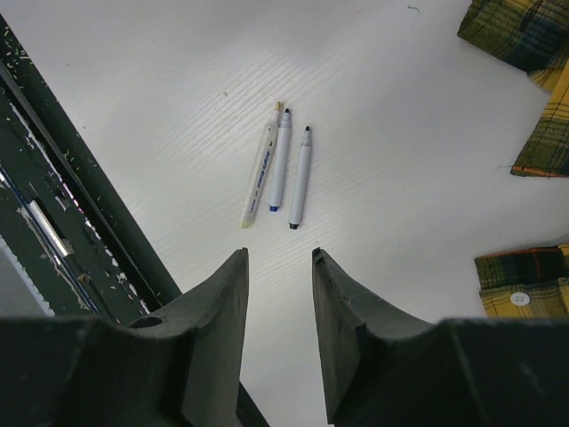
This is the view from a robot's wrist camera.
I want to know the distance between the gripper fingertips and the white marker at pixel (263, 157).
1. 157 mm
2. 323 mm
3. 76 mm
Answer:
1. 157 mm
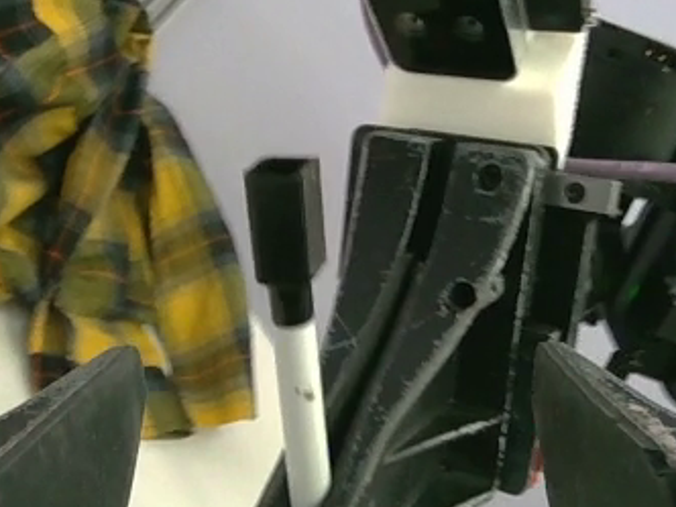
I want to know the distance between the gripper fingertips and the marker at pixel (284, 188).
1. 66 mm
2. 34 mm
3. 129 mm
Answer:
2. 34 mm
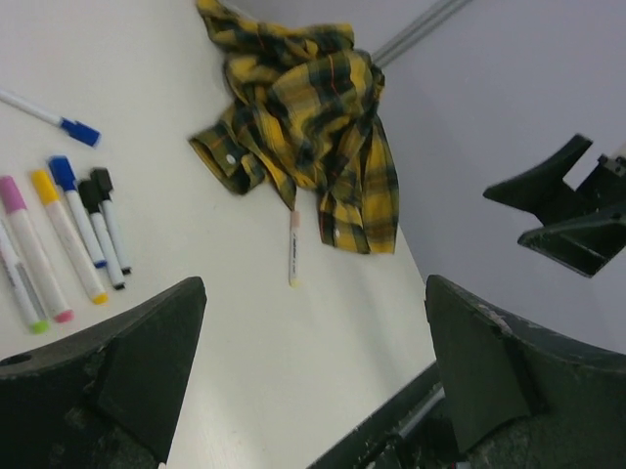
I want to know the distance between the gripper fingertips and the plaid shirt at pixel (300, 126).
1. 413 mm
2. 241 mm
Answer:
1. 413 mm
